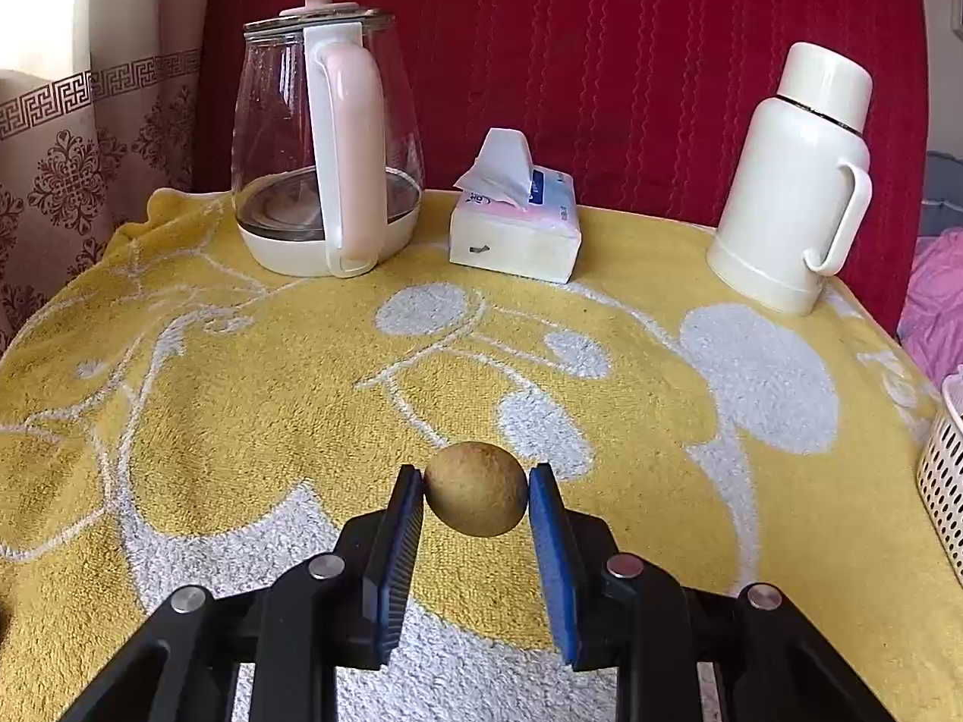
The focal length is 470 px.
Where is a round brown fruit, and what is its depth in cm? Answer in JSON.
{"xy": [475, 488], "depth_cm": 11.7}
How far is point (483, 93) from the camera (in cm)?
73.7
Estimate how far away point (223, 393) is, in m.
0.214
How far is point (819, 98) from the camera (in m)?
0.260
